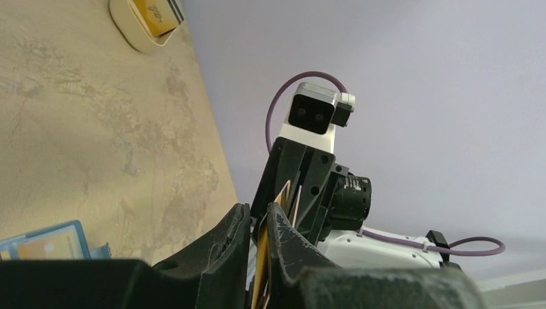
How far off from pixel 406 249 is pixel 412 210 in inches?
13.05

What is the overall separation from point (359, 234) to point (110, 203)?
33.9 cm

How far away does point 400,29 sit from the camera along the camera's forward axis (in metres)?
0.660

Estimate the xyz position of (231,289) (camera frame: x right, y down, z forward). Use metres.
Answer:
(-0.010, 0.032, 0.069)

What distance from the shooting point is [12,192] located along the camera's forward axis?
281mm

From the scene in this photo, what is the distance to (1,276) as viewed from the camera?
3.1cm

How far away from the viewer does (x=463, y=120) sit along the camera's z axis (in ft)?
2.145

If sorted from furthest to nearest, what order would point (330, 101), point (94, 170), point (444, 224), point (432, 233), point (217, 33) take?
point (217, 33) > point (444, 224) > point (432, 233) > point (94, 170) > point (330, 101)

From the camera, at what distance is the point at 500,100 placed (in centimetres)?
63.5

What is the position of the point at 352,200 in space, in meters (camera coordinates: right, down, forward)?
(0.095, 0.055, 0.347)

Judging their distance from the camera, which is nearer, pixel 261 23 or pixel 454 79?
pixel 454 79

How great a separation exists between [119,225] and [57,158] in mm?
115

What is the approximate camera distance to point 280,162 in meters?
0.270

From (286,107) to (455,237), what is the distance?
0.516 meters

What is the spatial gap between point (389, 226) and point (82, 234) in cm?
63.9

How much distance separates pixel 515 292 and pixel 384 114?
550 mm

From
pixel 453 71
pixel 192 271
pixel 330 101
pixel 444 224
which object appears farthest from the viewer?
pixel 444 224

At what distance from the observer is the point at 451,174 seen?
67.2 centimetres

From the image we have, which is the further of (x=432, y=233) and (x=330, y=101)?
(x=432, y=233)

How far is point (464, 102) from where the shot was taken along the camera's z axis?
649 millimetres

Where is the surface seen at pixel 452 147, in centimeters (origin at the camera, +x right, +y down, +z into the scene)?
(41.1, -1.6, 66.5)

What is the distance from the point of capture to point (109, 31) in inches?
18.71

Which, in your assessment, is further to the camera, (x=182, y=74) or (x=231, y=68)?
(x=231, y=68)
